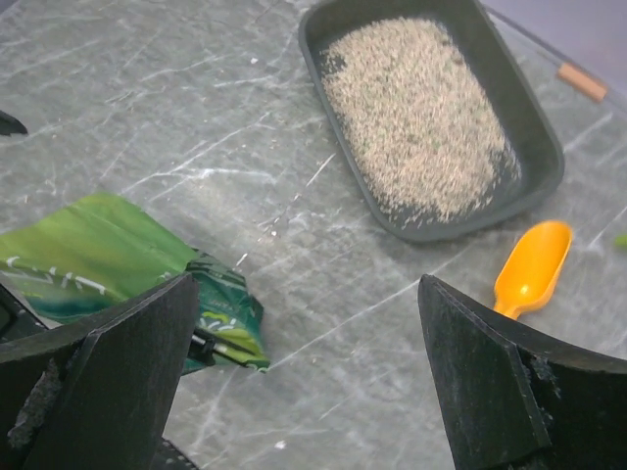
(1) Tell me how far into the scene the spot at pixel <189, 296> sits, measured from the camera. Round it.
Solution: about 0.14 m
(2) Which one is closer to the lens, the spot at pixel <560, 238> or the spot at pixel <144, 123>, in this image?
Solution: the spot at pixel <560, 238>
(3) depth of the spot at pixel <335, 389>
Round it.
Solution: about 0.45 m
